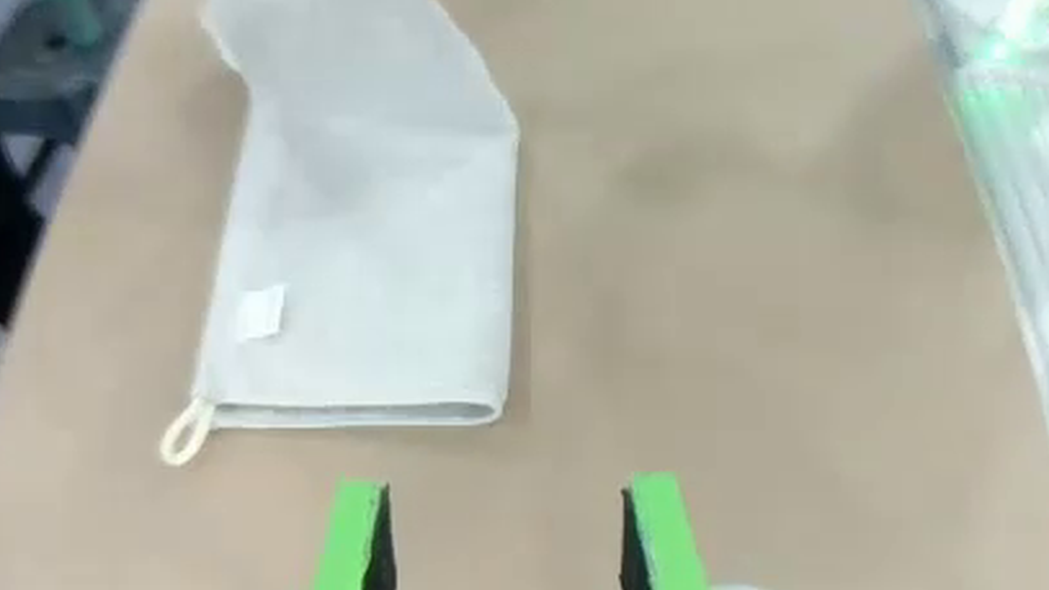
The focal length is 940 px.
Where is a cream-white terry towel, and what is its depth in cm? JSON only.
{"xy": [359, 310], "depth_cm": 50.7}
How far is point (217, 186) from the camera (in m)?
0.56
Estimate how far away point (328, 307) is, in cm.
50.9
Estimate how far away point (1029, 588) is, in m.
0.41
